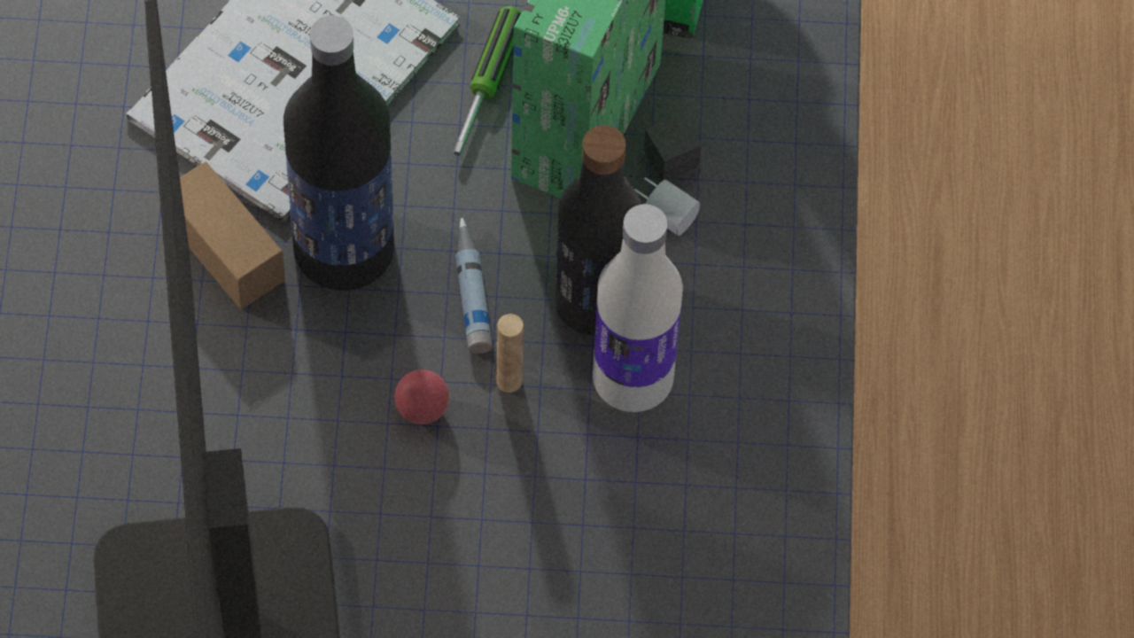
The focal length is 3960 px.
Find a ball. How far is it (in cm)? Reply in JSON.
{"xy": [422, 397], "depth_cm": 287.5}
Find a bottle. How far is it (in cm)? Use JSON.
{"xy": [591, 226], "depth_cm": 281.1}
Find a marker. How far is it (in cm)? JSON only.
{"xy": [472, 293], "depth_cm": 293.8}
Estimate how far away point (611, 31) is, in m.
2.828
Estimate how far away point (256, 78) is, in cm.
303.0
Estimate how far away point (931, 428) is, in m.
3.726
